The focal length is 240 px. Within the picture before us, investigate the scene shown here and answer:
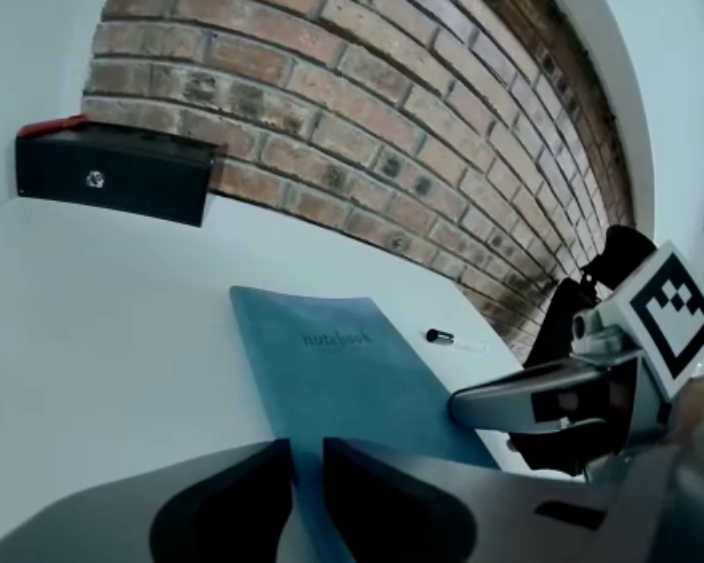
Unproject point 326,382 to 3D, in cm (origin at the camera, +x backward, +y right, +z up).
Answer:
(-13.9, -1.4, -6.1)

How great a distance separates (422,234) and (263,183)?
0.34 m

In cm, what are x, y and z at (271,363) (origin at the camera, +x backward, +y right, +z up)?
(-13.5, -4.8, -4.9)

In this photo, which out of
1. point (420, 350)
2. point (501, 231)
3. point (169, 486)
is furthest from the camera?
point (501, 231)

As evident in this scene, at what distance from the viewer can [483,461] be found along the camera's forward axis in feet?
0.47

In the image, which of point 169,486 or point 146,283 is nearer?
point 169,486

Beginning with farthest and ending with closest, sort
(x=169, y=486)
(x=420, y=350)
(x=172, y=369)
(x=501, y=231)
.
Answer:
1. (x=501, y=231)
2. (x=420, y=350)
3. (x=172, y=369)
4. (x=169, y=486)

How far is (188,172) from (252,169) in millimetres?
159

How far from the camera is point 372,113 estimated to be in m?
0.36

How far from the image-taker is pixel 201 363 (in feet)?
0.39

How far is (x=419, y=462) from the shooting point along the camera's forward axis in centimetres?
6.9

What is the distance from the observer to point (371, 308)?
23.7 cm

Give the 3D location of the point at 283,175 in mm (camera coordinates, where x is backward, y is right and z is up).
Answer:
(-373, -105, 174)

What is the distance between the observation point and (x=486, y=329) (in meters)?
0.46

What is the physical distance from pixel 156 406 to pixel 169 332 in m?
0.05

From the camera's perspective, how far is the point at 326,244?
37.8cm

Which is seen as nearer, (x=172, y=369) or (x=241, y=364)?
(x=172, y=369)

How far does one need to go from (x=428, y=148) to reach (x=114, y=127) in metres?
0.50

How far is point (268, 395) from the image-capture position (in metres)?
0.12

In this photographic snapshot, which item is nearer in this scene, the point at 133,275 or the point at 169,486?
the point at 169,486

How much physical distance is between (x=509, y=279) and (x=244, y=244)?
0.77 m

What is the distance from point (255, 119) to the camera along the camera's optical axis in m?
0.31

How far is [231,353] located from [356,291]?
182 millimetres
